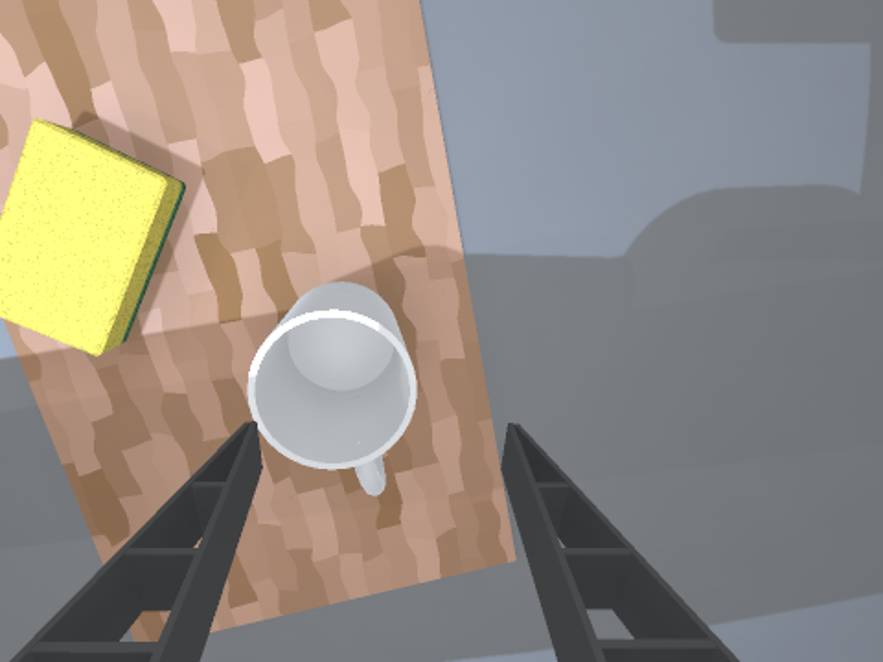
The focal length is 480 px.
(1) Looking at the image, how far left or right of the fingertips is the mug @ (335,383) in m?
Solution: 0.032 to the left
(2) By how much, and which way, is the sponge @ (78,239) off to the side of the gripper in m?
Solution: 0.159 to the left
(3) Camera distance of the sponge @ (78,239) in m?
Solution: 0.249
(4) Find the distance between the spot at (458,377) and the camera. (Unit: m)
Solution: 0.315
(5) how much do we translate the arm in the plane normal to the approach direction to target the spot at (462,462)
(Unit: m)
Solution: 0.051 to the right / 0.134 down
(6) L/R offset to the spot at (37,477) from the tips in m?
Solution: 0.226 to the left
(7) How far is the mug @ (335,383) beyond where the jaws currently end, along the gripper axis in m?
Solution: 0.149
(8) Advance the TCP 0.057 meters along its approach direction: would it remain short of the spot at (37,477)?
Solution: Yes.
